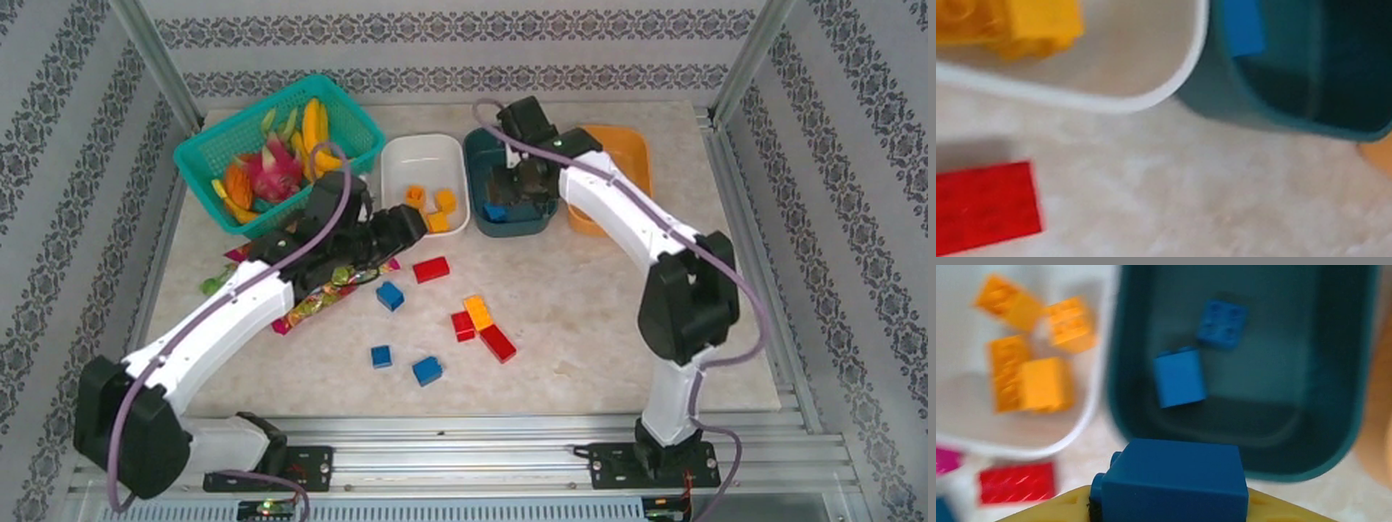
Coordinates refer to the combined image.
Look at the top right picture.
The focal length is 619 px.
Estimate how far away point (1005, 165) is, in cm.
25.2
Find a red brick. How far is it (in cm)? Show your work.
Pixel: (952, 211)
Edges: (944, 172), (958, 252)
Apparent span = √((958 - 944)² + (252 - 172)²) = 81 px
Actual span ≈ 3.1 cm
Depth = focal length × actual span / apparent span = 619 × 3.1 / 81 = 23.7 cm
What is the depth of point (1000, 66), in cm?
26.6
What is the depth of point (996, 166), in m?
0.250
